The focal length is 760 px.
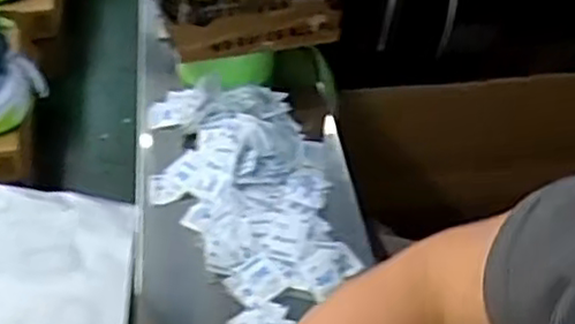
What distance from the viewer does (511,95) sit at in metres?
1.328

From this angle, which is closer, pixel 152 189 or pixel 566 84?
pixel 152 189

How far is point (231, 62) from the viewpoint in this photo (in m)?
1.002

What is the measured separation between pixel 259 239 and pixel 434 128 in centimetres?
63.4

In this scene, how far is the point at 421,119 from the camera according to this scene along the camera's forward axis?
1280 millimetres

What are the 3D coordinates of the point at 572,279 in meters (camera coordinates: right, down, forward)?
(0.106, 0.044, 0.292)

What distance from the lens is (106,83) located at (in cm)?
106.9

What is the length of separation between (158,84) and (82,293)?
0.527 metres

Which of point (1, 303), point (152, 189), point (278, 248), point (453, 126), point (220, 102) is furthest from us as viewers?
point (453, 126)

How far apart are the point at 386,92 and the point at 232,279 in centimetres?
59.3

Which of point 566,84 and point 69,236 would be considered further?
point 566,84

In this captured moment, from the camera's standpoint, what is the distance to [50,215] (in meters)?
0.596

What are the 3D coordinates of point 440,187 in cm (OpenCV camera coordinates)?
(27.7, 4.6, 140.2)

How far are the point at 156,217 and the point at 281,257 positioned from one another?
165 mm

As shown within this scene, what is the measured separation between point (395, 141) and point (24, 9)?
0.623 meters

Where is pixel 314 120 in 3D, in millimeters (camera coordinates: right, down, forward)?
(35, -57, 1050)

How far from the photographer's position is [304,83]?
110.6 cm

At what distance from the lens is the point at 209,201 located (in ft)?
2.660

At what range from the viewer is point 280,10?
37.93 inches

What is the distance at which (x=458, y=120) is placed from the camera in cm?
132.8

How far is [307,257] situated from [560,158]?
0.919 m

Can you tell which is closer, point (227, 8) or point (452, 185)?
point (227, 8)

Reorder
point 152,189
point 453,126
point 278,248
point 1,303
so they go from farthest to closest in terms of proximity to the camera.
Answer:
1. point 453,126
2. point 152,189
3. point 278,248
4. point 1,303
